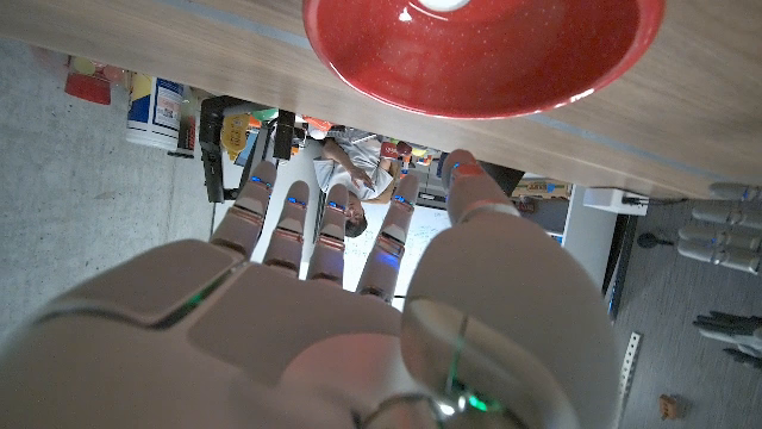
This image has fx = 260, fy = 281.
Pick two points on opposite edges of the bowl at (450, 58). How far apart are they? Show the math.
Real span ~ 16.0 cm
Opposite edges: (322, 59), (637, 59)
Span in pixels = 637 - 322 = 315 px
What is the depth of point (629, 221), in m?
1.667
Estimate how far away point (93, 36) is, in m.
0.322
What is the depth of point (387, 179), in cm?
181.2
